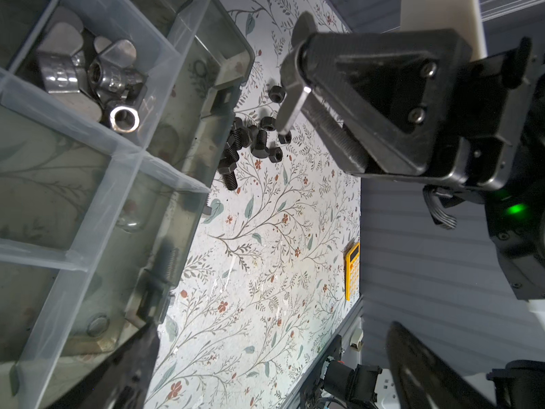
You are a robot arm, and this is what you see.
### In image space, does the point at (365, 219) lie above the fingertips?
Yes.

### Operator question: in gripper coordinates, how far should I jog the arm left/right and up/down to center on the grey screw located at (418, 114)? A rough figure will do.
It's 73 millimetres to the right and 74 millimetres up.

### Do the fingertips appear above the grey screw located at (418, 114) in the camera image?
No.

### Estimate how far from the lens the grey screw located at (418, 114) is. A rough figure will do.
It's roughly 113 millimetres from the lens.

